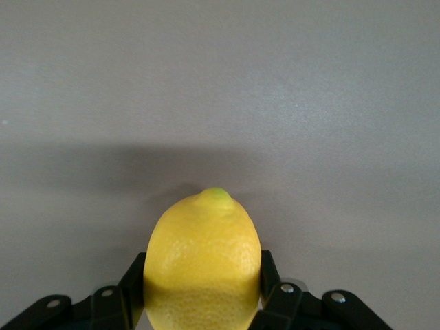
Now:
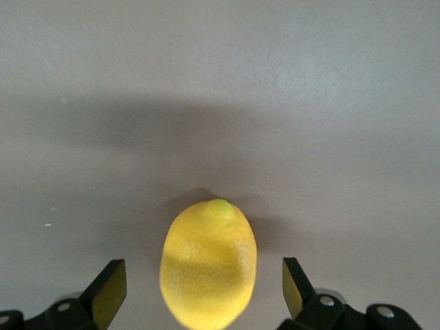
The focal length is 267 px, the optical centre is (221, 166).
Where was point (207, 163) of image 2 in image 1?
[158, 182]
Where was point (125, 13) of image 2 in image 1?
[68, 33]
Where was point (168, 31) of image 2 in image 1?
[111, 49]
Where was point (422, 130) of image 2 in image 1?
[378, 137]
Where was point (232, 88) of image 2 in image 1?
[179, 102]
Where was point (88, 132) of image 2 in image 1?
[29, 155]
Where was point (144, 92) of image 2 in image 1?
[88, 110]
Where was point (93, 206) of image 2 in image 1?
[35, 237]
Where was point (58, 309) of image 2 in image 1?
on the gripper
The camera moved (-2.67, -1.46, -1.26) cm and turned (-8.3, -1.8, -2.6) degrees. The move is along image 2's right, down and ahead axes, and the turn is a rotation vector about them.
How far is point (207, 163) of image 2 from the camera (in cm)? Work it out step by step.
Match in image 1: (158, 182)
Lens distortion: small
Without the rotation = (158, 182) rotated by (8.3, 1.8, 2.6) degrees = (167, 141)
Shift in x = 167 - 207 = -40 px
Pixels from centre = 167 - 221 = -54 px
Depth = (focal length · move right - pixels from centre · move ahead) / shift = (267 · (-2.67) - (-54) · (-1.26)) / (-40) = (-712.89 - 68.04) / (-40) = -780.93 / (-40) = 19.5 cm
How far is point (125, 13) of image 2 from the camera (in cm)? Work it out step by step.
Match in image 1: (68, 33)
Lens distortion: small
Without the rotation = (68, 33) rotated by (8.3, 1.8, 2.6) degrees = (73, -24)
Shift in x = 73 - 125 = -52 px
Pixels from centre = 73 - 221 = -148 px
Depth = (focal length · move right - pixels from centre · move ahead) / shift = (267 · (-2.67) - (-148) · (-1.26)) / (-52) = (-712.89 - 186.48) / (-52) = -899.37 / (-52) = 17.3 cm
